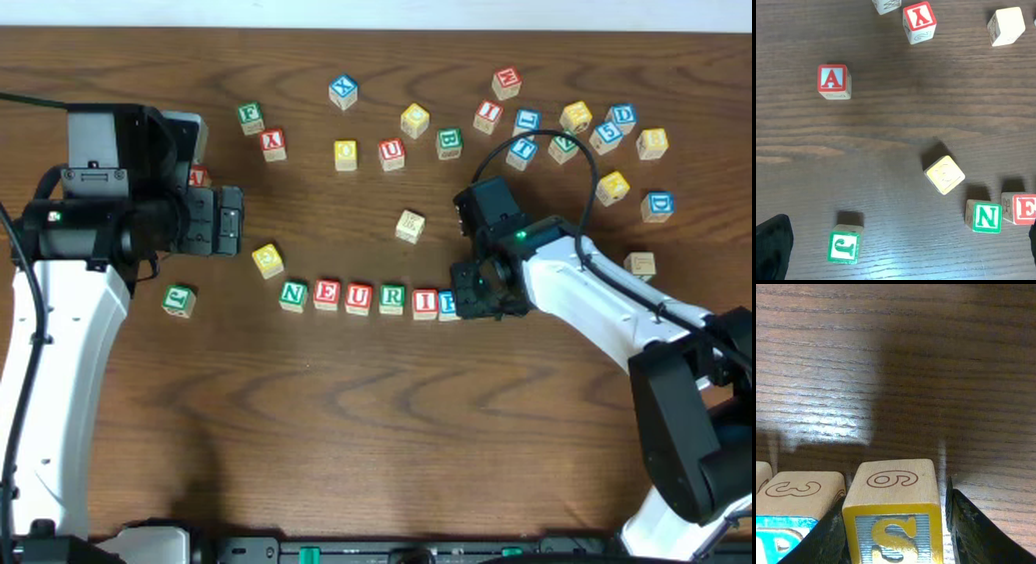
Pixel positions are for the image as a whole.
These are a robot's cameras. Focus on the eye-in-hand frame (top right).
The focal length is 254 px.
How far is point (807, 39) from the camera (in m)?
0.300
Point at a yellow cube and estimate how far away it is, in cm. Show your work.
Location: (944, 173)
Opposite edges: (934, 161), (954, 187)
Span in pixels = sqrt((954 - 934)^2 + (187 - 161)^2) = 33 px
Physical span ≈ 3.3 cm
Distance = focal length * physical span / span in pixels = 254 * 3.3 / 33 = 25.4 cm
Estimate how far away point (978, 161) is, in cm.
29.5
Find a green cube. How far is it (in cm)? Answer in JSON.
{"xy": [844, 246], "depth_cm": 24.8}
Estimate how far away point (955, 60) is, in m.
0.306
